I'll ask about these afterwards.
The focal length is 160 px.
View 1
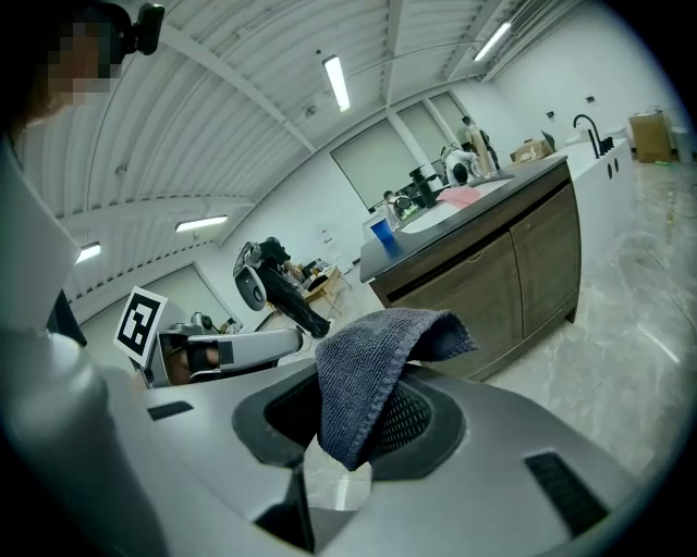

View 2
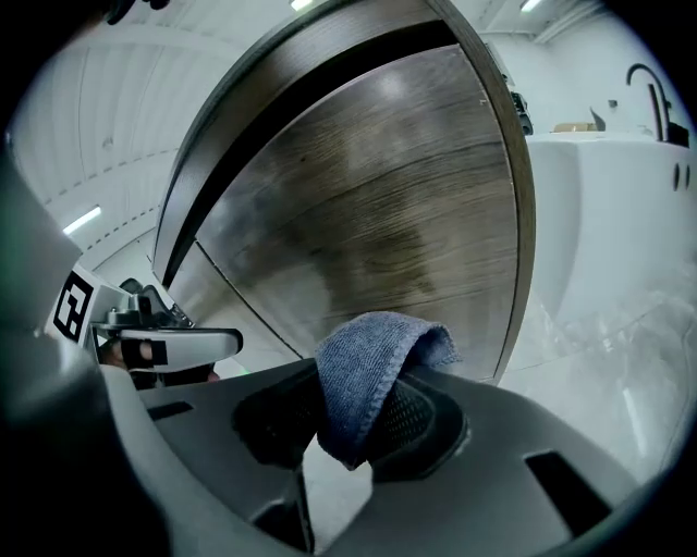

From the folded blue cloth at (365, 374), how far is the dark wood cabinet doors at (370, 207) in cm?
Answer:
11.6
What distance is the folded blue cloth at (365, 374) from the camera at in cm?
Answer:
6.6
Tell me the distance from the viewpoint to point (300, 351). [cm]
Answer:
30.5
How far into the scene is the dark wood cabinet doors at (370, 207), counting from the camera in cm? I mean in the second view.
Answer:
12.6
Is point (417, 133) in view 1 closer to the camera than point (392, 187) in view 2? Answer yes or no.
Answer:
No
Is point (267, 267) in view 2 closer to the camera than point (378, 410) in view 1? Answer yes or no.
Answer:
No
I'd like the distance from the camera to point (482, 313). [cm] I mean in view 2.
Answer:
15.7
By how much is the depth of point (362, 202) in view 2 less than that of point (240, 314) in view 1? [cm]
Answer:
381.6
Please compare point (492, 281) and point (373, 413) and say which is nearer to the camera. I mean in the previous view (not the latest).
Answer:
point (373, 413)
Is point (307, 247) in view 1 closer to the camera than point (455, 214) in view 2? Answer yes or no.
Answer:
No
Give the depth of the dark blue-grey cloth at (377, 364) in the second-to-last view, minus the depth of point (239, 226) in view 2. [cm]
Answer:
-9.6
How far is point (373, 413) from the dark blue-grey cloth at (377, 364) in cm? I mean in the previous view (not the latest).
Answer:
2.4
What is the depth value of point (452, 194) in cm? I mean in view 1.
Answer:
61.1
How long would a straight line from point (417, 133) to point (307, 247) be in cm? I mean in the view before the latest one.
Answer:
372.7
